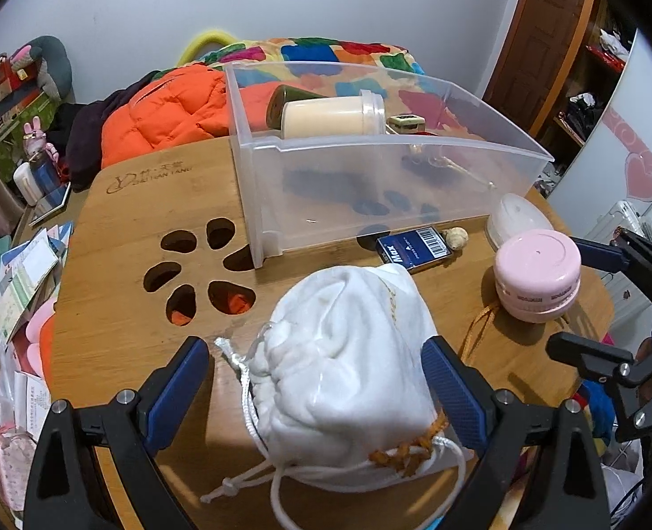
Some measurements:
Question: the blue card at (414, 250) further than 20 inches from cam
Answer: no

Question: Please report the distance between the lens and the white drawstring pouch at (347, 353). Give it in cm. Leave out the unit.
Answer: 7.7

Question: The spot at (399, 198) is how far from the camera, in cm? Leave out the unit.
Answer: 15.2

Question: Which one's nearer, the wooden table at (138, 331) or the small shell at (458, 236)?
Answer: wooden table

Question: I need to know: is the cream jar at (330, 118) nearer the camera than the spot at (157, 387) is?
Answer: no

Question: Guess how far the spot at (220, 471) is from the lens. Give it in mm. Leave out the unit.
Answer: 89

